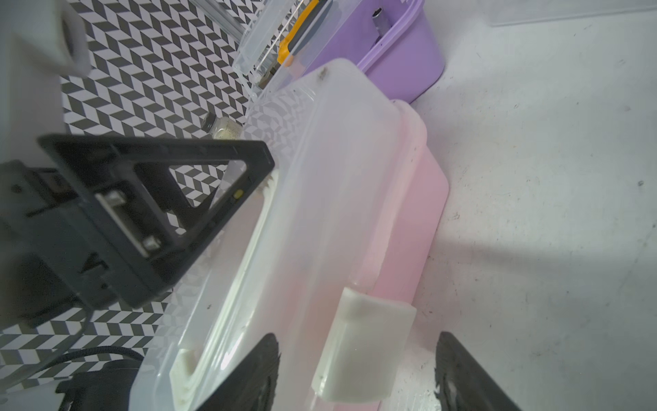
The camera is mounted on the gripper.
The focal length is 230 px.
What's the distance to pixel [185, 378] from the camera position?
It's roughly 13 centimetres from the lens.

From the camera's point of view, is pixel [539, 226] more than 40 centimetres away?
no

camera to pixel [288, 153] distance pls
About 12 centimetres from the camera.

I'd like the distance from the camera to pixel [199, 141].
12 centimetres.

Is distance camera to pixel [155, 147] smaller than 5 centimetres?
no

